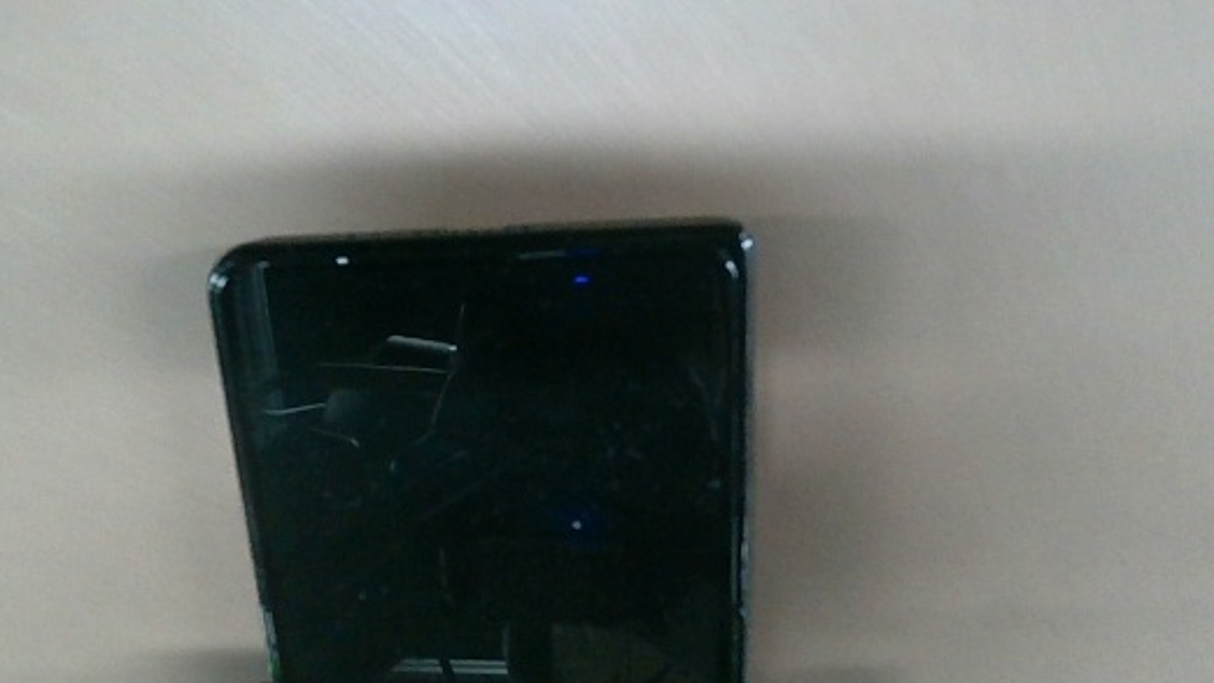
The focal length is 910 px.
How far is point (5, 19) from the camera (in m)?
0.128
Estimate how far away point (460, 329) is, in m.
0.117
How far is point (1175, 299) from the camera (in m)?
0.135
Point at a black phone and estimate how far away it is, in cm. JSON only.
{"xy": [490, 423], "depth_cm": 12.1}
